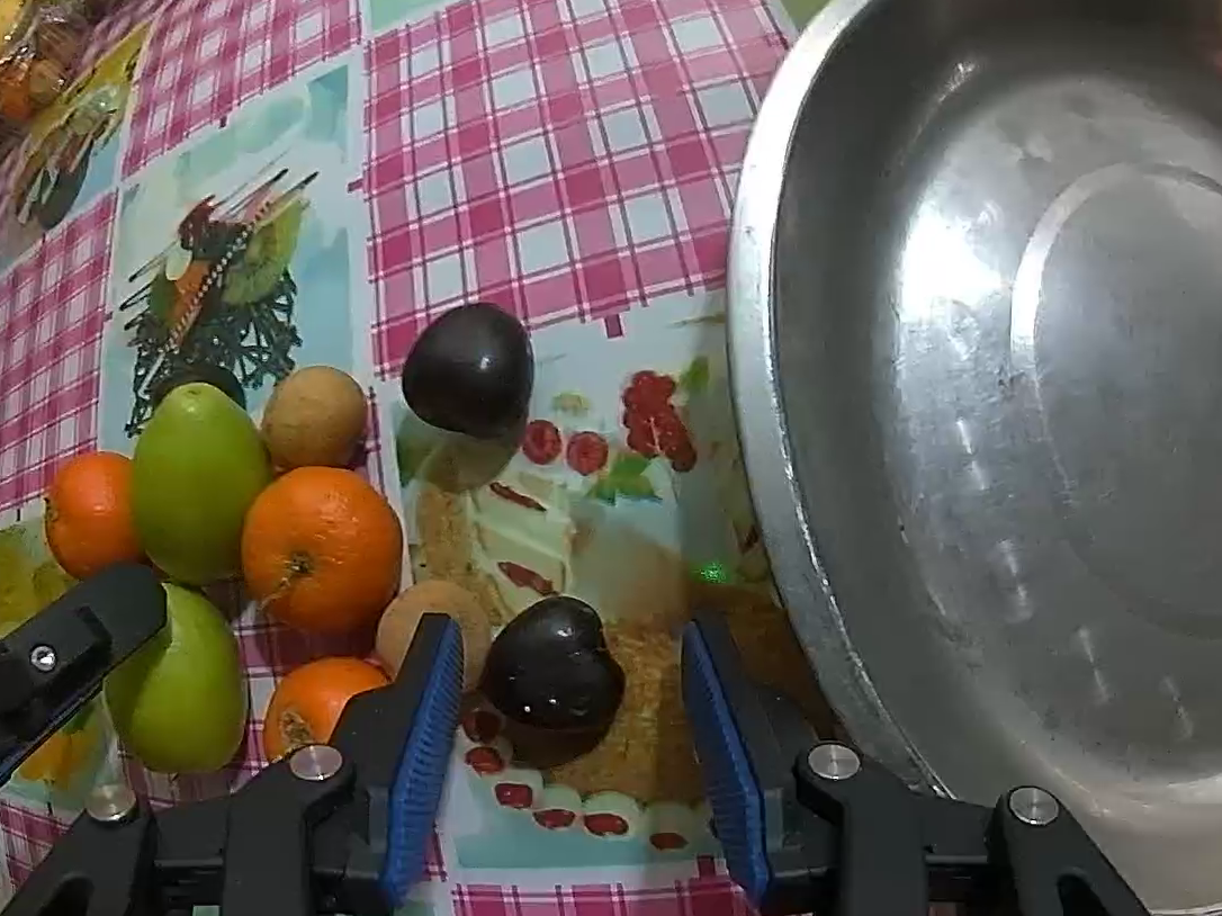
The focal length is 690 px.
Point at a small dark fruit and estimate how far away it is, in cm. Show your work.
Position in the image: (465, 376)
Opposite edges: (453, 432), (487, 303)
Size in the image = sqrt((487 - 453)^2 + (432 - 303)^2) = 133 px
Physical size ≈ 2.8 cm
Distance from the camera = focal length * physical size / size in the image = 690 * 2.8 / 133 = 14.5 cm
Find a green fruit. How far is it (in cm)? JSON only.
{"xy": [203, 457], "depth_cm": 14.0}
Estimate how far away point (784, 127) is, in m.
0.114
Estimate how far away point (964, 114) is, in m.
0.130
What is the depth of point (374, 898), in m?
0.061
